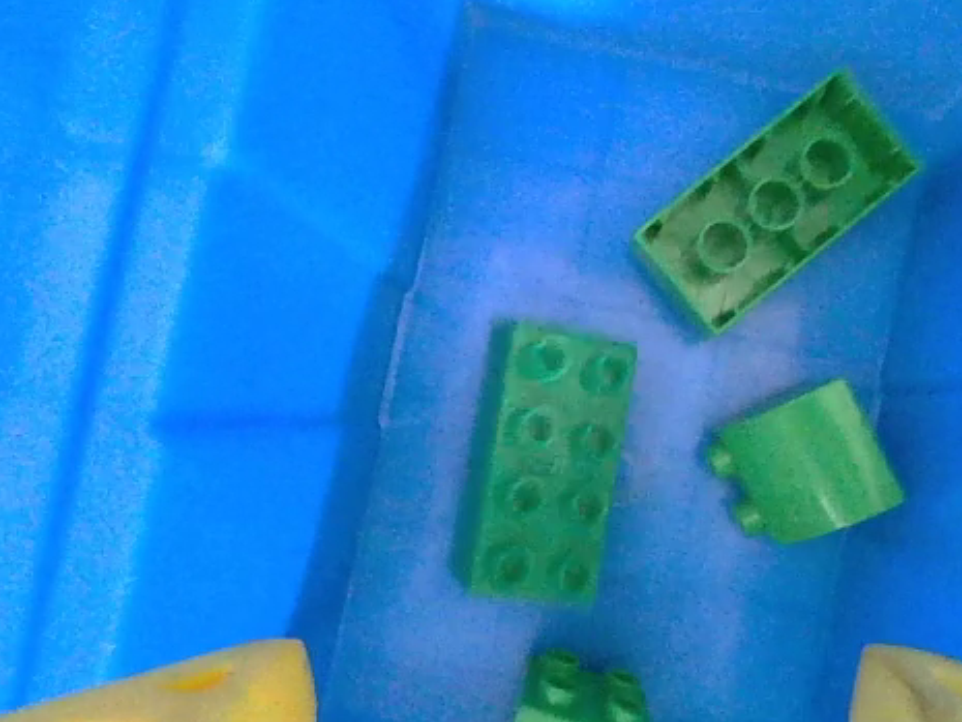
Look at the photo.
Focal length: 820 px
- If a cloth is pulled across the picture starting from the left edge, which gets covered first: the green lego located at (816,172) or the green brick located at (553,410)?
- The green brick.
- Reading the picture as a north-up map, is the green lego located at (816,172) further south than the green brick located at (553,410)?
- No.
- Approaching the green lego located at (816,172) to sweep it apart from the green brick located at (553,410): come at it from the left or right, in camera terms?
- Left.
